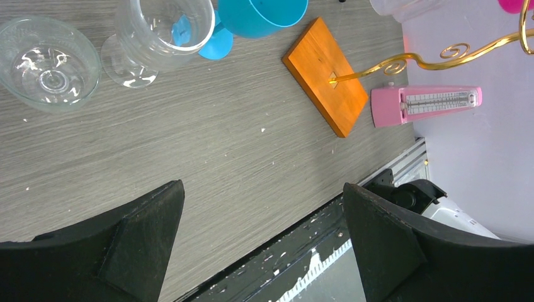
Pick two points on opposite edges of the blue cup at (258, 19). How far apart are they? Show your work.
Actual size ~ 8.9 cm
Edges: (220, 19), (300, 19)
Size in pixels = 300 - 220 = 80 px
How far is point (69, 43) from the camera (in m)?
0.226
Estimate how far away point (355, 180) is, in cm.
62.5
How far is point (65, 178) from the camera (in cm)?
30.5
